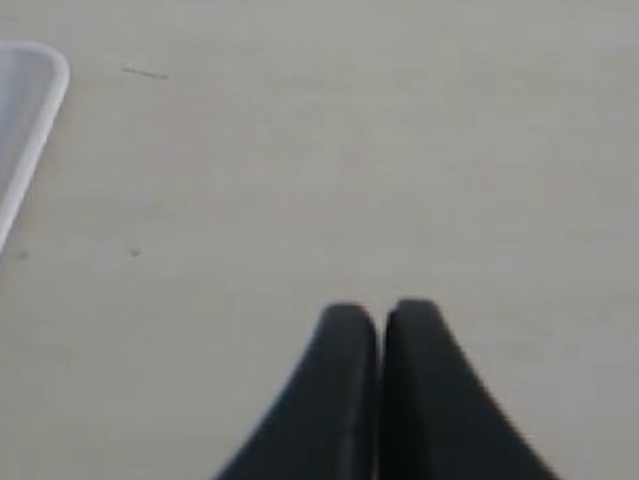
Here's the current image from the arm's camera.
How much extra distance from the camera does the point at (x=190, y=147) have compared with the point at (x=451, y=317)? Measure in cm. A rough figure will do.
~8 centimetres

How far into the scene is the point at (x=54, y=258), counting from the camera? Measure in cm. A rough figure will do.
~39 centimetres

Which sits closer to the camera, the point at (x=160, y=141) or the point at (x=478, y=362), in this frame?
the point at (x=478, y=362)

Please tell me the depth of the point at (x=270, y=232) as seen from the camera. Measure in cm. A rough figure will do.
~39 centimetres

